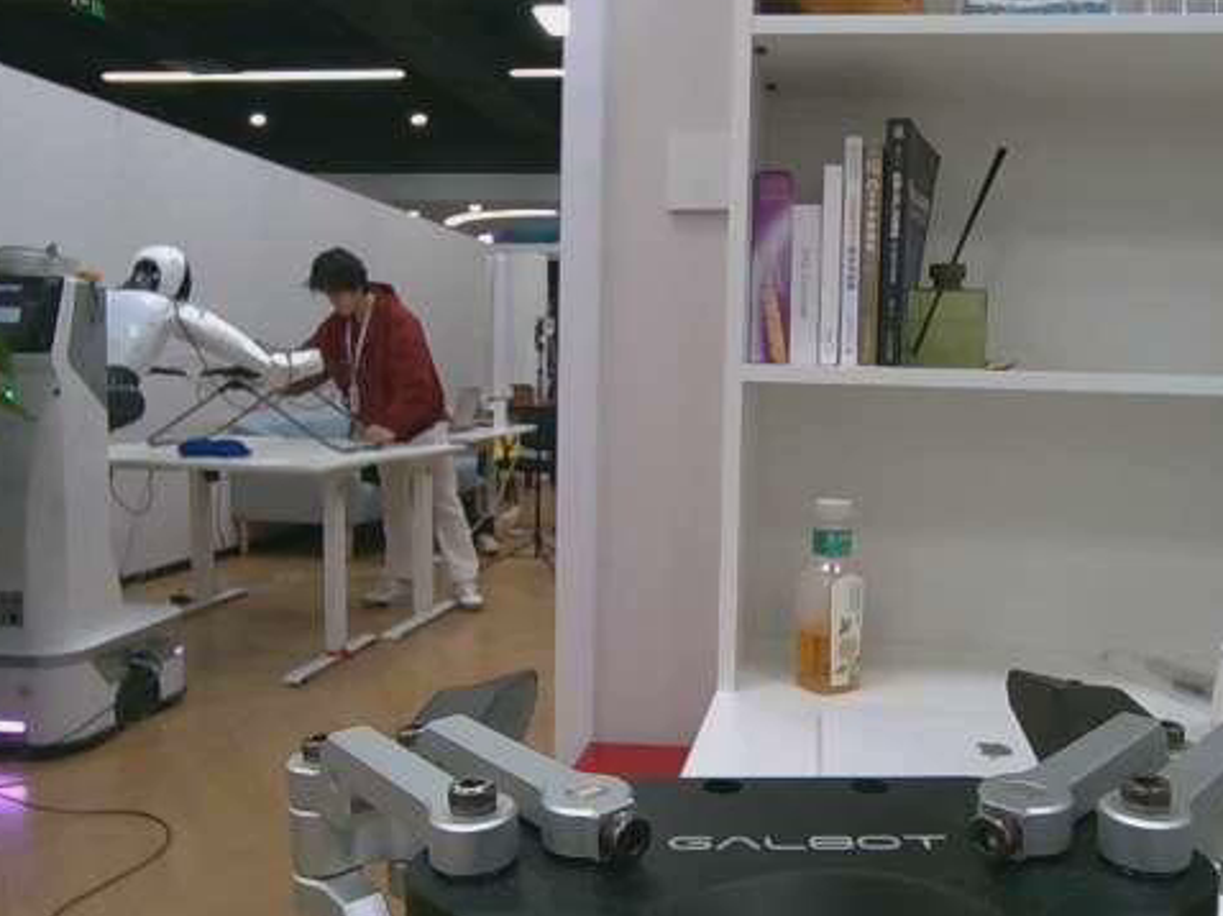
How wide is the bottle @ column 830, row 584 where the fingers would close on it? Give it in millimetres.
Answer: The bottle @ column 830, row 584: about 70 millimetres.
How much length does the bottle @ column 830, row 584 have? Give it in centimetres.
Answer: close to 20.0 centimetres
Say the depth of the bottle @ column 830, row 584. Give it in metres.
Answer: The camera is 1.045 metres from the bottle @ column 830, row 584.
